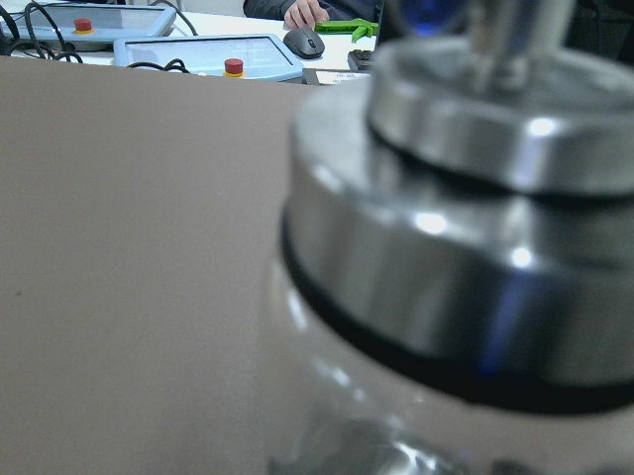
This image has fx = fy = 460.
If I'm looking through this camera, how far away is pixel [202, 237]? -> Approximately 290 millimetres
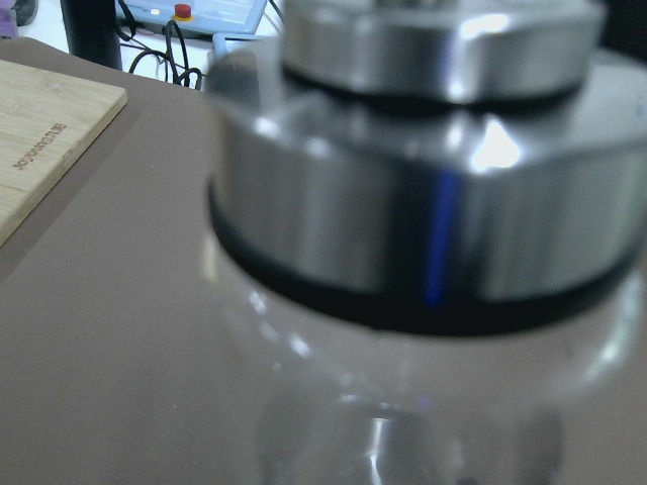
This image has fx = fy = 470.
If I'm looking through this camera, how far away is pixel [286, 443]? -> Approximately 272 millimetres
